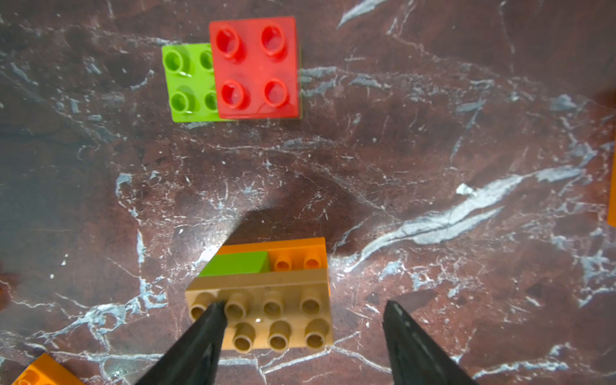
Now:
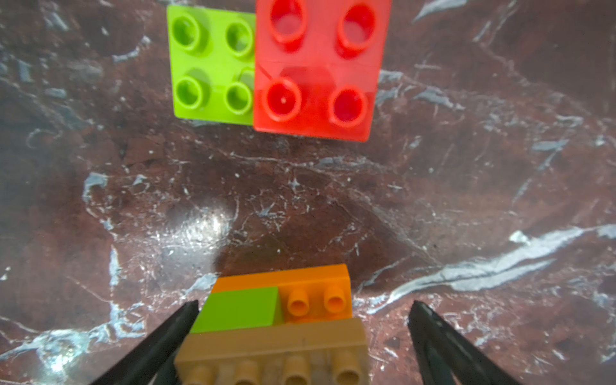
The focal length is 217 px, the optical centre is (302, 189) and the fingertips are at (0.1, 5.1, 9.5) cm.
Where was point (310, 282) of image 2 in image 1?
[292, 248]
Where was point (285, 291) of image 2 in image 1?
[273, 255]
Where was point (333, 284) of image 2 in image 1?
[312, 250]
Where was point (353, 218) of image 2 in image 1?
[318, 187]
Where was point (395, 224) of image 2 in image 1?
[354, 189]
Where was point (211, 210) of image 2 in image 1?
[207, 193]
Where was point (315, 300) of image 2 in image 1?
[297, 262]
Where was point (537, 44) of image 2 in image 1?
[439, 28]
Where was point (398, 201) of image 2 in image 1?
[353, 169]
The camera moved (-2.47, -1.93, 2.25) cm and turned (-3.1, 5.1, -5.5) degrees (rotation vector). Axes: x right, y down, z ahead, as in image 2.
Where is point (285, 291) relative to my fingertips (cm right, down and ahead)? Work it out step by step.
Match in image 1: (273, 255)
Lens distortion: small
With the camera's turn undone = (273, 255) rotated by (3.1, -5.1, 5.5) degrees = (248, 239)
Parallax in y = 239 - 291 = -52 px
Pixels from centre = 239 - 189 = 50 px
Depth = (focal length · move down - pixels from centre · move ahead) / parallax = (217 · (-1.93) - 50 · 2.25) / (-52) = (-418.81 - 112.5) / (-52) = -531.31 / (-52) = 10.2 cm
Right of the camera ≈ -0.8 cm
Down from the camera ≈ 4.5 cm
Offset = (right, down, depth) - fingertips = (-0.8, 4.5, 10.2) - (0.1, 5.1, 9.5) = (-0.9, -0.6, 0.7) cm
Is that point where the fingertips would close? maybe
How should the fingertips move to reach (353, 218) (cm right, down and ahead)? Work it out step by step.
Match in image 1: (318, 187)
Lens distortion: small
With the camera's turn undone = (318, 187) rotated by (3.1, -5.1, 5.5) degrees = (299, 176)
Parallax in x = 299 - 353 = -54 px
Pixels from centre = 299 - 302 = -3 px
Depth = (focal length · move right - pixels from centre · move ahead) / parallax = (217 · (-2.47) - (-3) · 2.25) / (-54) = (-535.99 - (-6.75)) / (-54) = -529.24 / (-54) = 9.8 cm
Right of the camera = (x - centre x) · depth / focal length = (353 - 302) · 9.8 / 217 = 2.3 cm
Down from the camera = (y - centre y) · depth / focal length = (218 - 189) · 9.8 / 217 = 1.3 cm
Offset = (right, down, depth) - fingertips = (2.3, 1.3, 9.8) - (0.1, 5.1, 9.5) = (2.2, -3.8, 0.3) cm
Is that point where the fingertips would close? no
